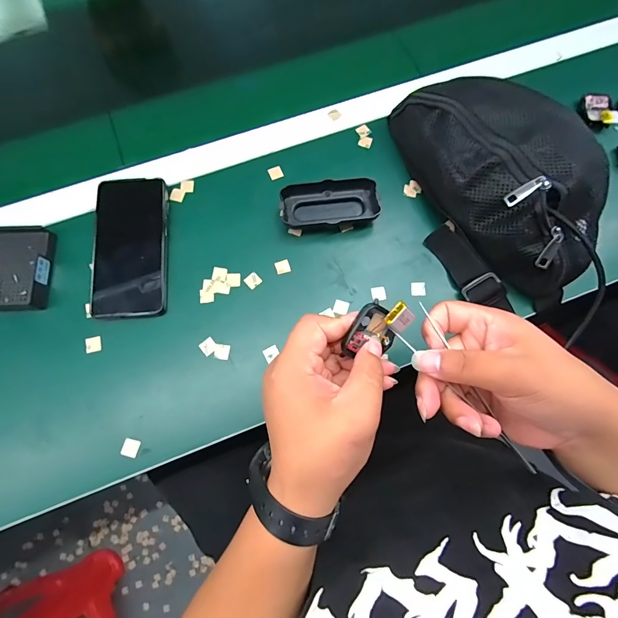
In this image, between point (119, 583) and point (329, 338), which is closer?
point (329, 338)

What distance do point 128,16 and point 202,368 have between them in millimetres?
987

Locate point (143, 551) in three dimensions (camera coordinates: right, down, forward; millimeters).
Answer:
(-456, 668, 951)

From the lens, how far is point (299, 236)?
0.41 m

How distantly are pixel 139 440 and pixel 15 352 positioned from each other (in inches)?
6.45

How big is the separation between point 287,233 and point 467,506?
316mm

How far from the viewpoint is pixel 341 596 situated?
0.750 ft

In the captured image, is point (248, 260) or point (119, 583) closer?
point (248, 260)

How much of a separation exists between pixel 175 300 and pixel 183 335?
0.04 meters

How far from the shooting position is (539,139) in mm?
337

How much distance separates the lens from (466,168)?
1.172 feet

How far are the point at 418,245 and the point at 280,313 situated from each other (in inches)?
7.09

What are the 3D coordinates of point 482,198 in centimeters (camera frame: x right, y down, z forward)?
(17.9, -11.4, 35.6)

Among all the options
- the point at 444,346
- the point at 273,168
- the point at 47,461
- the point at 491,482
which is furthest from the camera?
the point at 273,168

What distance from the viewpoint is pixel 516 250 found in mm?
350

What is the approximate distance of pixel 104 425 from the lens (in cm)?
35.1

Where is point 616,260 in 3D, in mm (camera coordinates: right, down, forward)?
(398, -63, 448)

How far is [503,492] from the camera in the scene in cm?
27.3

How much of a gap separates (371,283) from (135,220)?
0.899 ft

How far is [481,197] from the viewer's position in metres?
0.36

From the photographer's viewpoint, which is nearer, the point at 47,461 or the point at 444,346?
the point at 444,346

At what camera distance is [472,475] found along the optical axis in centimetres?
30.2

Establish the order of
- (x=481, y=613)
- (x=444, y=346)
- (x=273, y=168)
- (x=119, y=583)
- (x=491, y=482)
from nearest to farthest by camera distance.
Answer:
1. (x=481, y=613)
2. (x=444, y=346)
3. (x=491, y=482)
4. (x=273, y=168)
5. (x=119, y=583)
